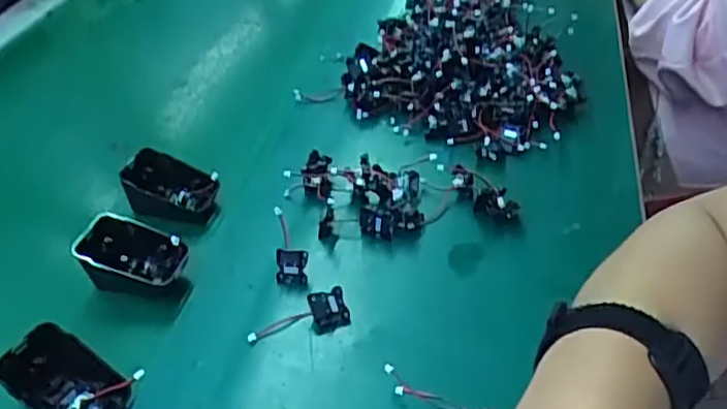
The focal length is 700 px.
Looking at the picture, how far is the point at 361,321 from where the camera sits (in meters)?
0.439

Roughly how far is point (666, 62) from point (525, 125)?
27.4cm

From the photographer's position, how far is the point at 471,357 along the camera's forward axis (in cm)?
42.3

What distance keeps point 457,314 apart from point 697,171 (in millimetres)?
635

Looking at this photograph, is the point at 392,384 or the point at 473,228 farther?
the point at 473,228

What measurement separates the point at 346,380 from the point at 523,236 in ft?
0.555

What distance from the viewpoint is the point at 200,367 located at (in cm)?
42.7

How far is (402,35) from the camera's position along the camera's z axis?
768 millimetres

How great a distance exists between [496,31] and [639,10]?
20.5cm

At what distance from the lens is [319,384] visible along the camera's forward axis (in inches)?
16.04

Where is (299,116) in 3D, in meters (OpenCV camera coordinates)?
(-0.063, -0.088, 0.694)

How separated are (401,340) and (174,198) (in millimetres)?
233

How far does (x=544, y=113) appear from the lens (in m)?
0.589

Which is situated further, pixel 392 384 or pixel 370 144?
pixel 370 144

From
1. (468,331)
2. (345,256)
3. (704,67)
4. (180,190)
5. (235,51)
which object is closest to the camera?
(468,331)

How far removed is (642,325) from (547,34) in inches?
16.57

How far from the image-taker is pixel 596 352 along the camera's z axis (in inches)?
11.54

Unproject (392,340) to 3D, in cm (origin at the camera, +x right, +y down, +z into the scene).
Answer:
(1.8, 8.4, 43.2)

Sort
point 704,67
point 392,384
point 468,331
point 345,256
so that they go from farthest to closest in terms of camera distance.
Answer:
point 704,67, point 345,256, point 468,331, point 392,384

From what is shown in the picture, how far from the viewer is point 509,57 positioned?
2.034 ft

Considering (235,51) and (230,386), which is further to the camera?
(235,51)

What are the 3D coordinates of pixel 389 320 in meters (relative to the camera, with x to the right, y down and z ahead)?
(0.017, 0.074, 0.445)

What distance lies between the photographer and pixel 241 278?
0.490 meters
